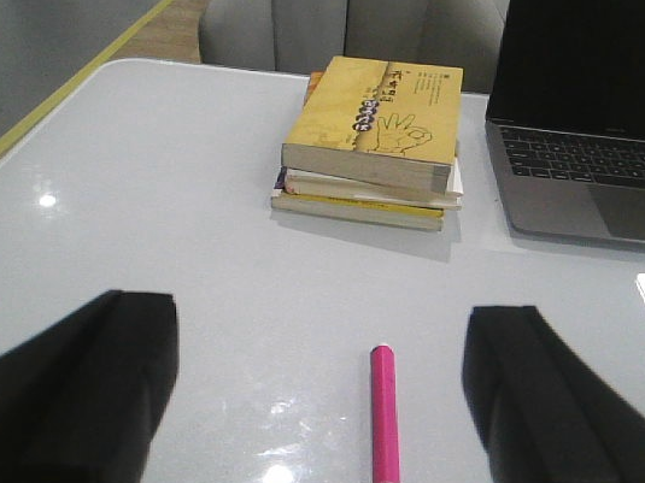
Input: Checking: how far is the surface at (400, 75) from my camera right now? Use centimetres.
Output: Approx. 62.1cm
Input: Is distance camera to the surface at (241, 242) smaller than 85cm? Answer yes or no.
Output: Yes
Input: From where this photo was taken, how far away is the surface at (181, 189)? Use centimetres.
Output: Approx. 54.4cm
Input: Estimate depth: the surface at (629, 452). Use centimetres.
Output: Approx. 7.3cm
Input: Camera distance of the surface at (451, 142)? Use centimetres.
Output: Approx. 50.7cm
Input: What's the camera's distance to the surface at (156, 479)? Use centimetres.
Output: Approx. 33.3cm
